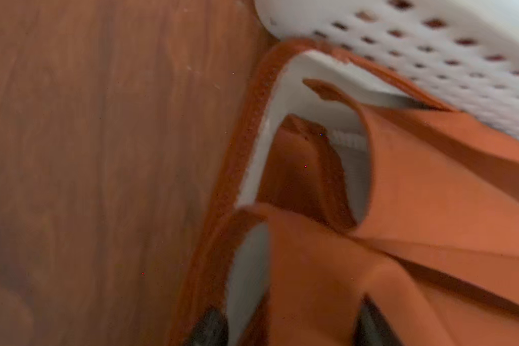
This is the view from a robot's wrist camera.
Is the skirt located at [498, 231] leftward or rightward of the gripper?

Easy: right.

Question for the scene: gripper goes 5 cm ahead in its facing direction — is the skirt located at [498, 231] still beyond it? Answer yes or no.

No

